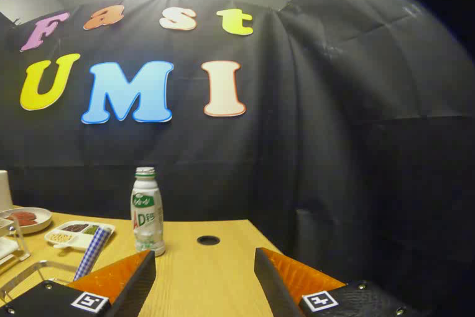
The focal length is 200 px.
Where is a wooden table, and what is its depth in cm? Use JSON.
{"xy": [203, 308], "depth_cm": 19.8}
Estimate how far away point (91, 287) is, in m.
0.081
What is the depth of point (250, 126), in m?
0.766
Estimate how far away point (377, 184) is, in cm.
43.0
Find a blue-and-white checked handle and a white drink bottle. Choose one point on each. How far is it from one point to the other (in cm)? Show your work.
Blue-and-white checked handle: at (92, 253), depth ≈ 14.1 cm
White drink bottle: at (147, 212), depth ≈ 34.3 cm
Offset across the image ≈ 0.9 cm
Depth offset = 34.3 - 14.1 = 20.2 cm
Straight-line distance = √(offset across the image² + depth offset²) = √(0.9² + 20.2²) = 20.2 cm
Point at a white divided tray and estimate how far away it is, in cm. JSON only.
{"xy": [78, 232], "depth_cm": 38.4}
